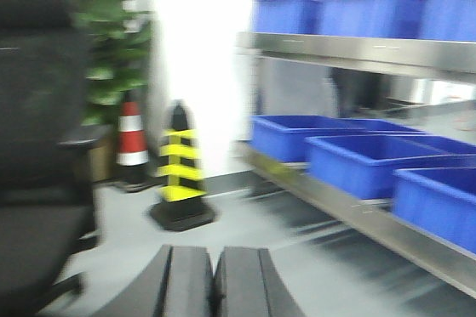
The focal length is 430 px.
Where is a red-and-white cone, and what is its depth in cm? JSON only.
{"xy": [133, 157], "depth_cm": 256.2}
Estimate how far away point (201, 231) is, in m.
2.102
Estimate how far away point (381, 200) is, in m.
1.547
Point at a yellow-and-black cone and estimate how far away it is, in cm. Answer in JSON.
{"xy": [182, 210], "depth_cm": 213.9}
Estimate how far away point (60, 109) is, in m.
1.298
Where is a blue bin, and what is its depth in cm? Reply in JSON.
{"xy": [441, 200], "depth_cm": 127.2}
